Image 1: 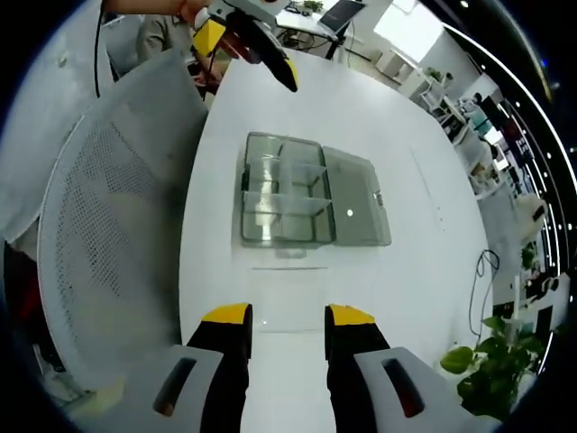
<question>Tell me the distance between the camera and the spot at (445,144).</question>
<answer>684 mm from the camera.</answer>
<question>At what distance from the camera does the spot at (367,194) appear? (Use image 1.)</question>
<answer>Approximately 310 mm.</answer>
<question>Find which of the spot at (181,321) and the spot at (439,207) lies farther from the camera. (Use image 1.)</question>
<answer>The spot at (439,207) is farther.</answer>
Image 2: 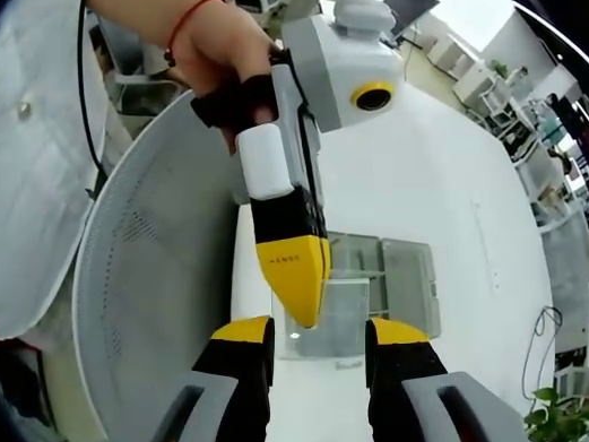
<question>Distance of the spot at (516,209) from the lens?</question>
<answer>Roughly 605 mm from the viewpoint.</answer>
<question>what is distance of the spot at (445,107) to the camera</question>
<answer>Roughly 715 mm from the viewpoint.</answer>
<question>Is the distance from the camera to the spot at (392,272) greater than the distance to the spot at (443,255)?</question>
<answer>nope</answer>
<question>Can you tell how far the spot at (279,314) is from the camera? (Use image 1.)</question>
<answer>Somewhere near 224 mm.</answer>
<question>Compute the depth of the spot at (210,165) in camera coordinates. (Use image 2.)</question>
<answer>I'd say 291 mm.</answer>
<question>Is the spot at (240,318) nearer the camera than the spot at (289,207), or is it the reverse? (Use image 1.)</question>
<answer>The spot at (240,318), it seems.</answer>
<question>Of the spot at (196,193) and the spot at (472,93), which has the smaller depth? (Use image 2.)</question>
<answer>The nearer one is the spot at (196,193).</answer>
